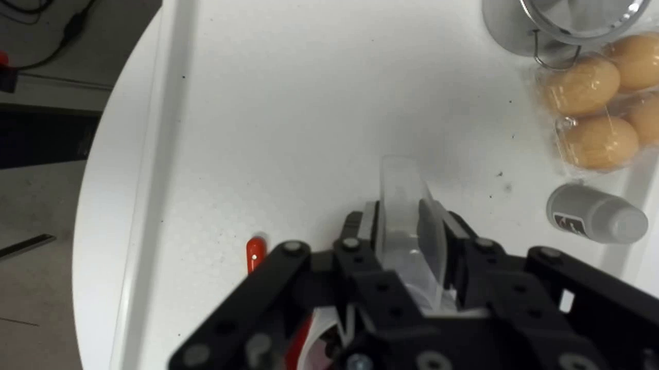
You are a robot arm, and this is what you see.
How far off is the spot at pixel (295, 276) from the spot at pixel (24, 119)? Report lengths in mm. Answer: Around 596 mm.
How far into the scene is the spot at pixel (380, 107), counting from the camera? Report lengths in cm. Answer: Around 34.6 cm.
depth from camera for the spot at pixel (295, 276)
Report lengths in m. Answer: Around 0.109 m.
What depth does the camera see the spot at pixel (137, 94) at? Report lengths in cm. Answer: Around 35.5 cm.
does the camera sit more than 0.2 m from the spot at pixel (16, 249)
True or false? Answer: True.
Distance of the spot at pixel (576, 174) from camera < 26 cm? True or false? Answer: False.
